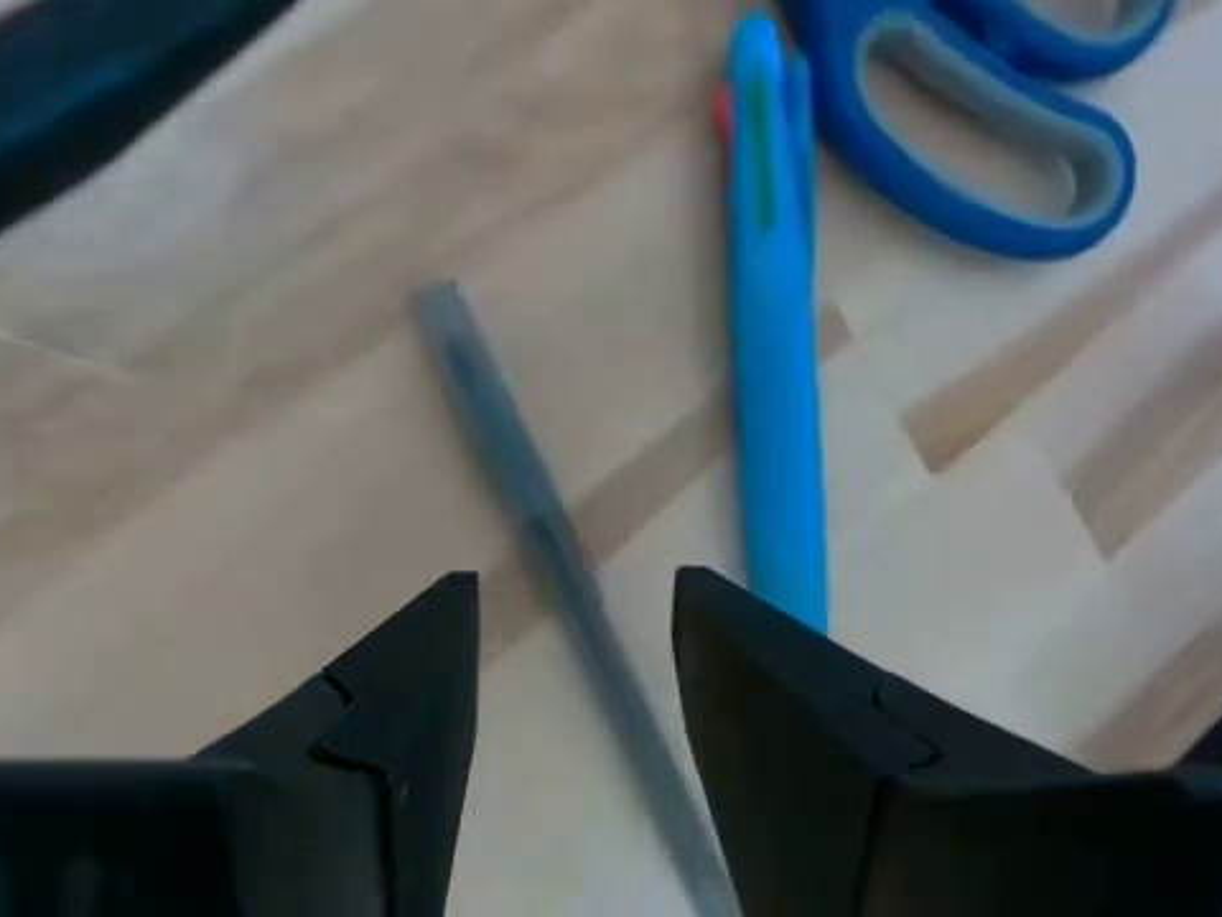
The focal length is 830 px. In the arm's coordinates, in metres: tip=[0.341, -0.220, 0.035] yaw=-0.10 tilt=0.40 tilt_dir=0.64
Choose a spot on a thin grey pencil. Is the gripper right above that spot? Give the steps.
Thin grey pencil: pixel (553, 546)
Where the gripper would land: (498, 556)
Offset right in the image ≈ 0.010 m
Offset up in the image ≈ 0.001 m
Image right, in the arm's axes = (cos(yaw), sin(yaw)) = (cos(-0.10), sin(-0.10)) = (0.995, -0.100)
Image up, in the arm's axes = (-sin(yaw), cos(yaw)) = (0.100, 0.995)
Move = offset right * image right + offset up * image up = 0.010 * (0.995, -0.100) + 0.001 * (0.100, 0.995) = (0.010, 0.000) m
Goal = tip + move = (0.341, -0.220) + (0.010, 0.000) = (0.351, -0.220) m
Length of the move = sqrt(0.010^2 + 0.000^2) = 0.010 m
Lined up (within 0.02 m)? 0.010 < 0.02, so yes
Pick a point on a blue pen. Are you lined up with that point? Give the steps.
Blue pen: pixel (780, 334)
Where the gripper would land: (498, 556)
Offset right in the image ≈ 0.047 m
Offset up in the image ≈ 0.039 m
Image right, in the arm's axes = (cos(yaw), sin(yaw)) = (cos(-0.10), sin(-0.10)) = (0.995, -0.100)
Image up, in the arm's axes = (-sin(yaw), cos(yaw)) = (0.100, 0.995)
Move = offset right * image right + offset up * image up = 0.047 * (0.995, -0.100) + 0.039 * (0.100, 0.995) = (0.051, 0.034) m
Goal = tip + move = (0.341, -0.220) + (0.051, 0.034) = (0.392, -0.186) m
Length of the move = sqrt(0.051^2 + 0.034^2) = 0.061 m
Lined up (within 0.02 m)? 0.061 >= 0.02, so no
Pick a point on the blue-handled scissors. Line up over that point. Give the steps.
Blue-handled scissors: pixel (986, 115)
Where the gripper would land: (498, 556)
Offset right in the image ≈ 0.095 m
Offset up in the image ≈ 0.083 m
Image right, in the arm's axes = (cos(yaw), sin(yaw)) = (cos(-0.10), sin(-0.10)) = (0.995, -0.100)
Image up, in the arm's axes = (-sin(yaw), cos(yaw)) = (0.100, 0.995)
Move = offset right * image right + offset up * image up = 0.095 * (0.995, -0.100) + 0.083 * (0.100, 0.995) = (0.103, 0.073) m
Goal = tip + move = (0.341, -0.220) + (0.103, 0.073) = (0.444, -0.147) m
Length of the move = sqrt(0.103^2 + 0.073^2) = 0.126 m
Lined up before the move (within 0.02 m)? 0.126 >= 0.02, so no
